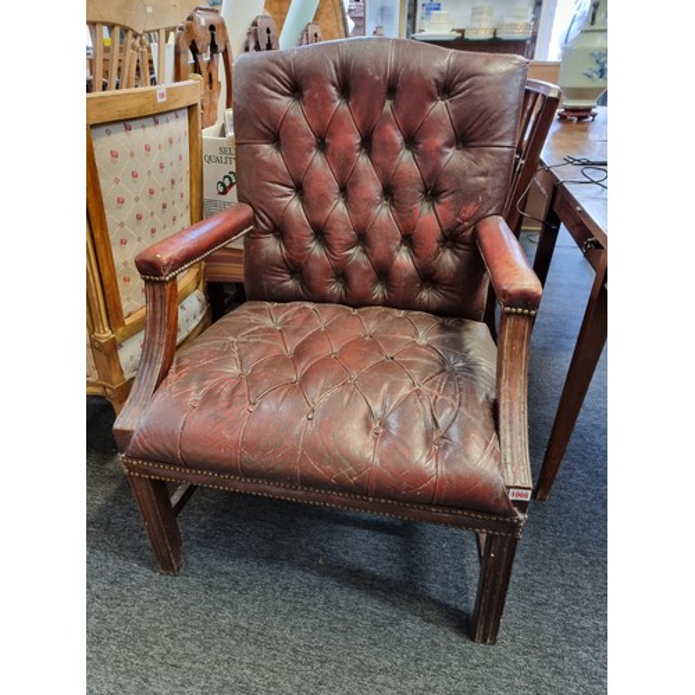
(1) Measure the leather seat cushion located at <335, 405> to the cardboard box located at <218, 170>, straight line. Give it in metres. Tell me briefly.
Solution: roughly 0.910 metres
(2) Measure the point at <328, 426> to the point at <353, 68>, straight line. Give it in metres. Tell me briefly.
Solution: roughly 0.677 metres
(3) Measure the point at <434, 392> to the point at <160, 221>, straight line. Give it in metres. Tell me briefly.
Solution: roughly 0.731 metres
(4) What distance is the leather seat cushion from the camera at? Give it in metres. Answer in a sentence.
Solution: The leather seat cushion sits about 1.033 metres away.
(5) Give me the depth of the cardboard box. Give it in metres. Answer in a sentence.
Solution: It's roughly 1.690 metres from the lens.
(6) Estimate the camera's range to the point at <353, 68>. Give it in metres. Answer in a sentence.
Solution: It's roughly 1.223 metres from the lens.
